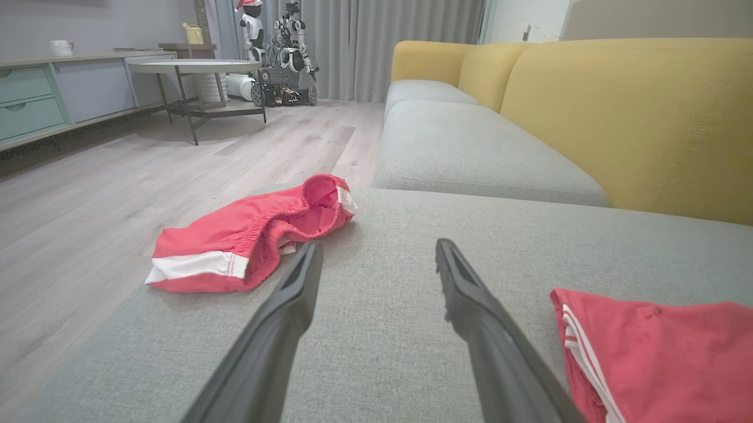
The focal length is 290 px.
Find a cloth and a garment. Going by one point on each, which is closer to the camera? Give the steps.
Cloth: at (657, 357), depth ≈ 20.3 cm
Garment: at (215, 256), depth ≈ 27.5 cm
Depths: 20.3 < 27.5
Closer to the camera: cloth
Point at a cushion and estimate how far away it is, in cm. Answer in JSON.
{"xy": [456, 150], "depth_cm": 75.1}
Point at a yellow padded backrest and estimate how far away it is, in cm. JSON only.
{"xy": [636, 104], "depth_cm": 65.5}
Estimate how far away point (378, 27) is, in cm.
327.0
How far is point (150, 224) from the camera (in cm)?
104.9
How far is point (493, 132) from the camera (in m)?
0.948
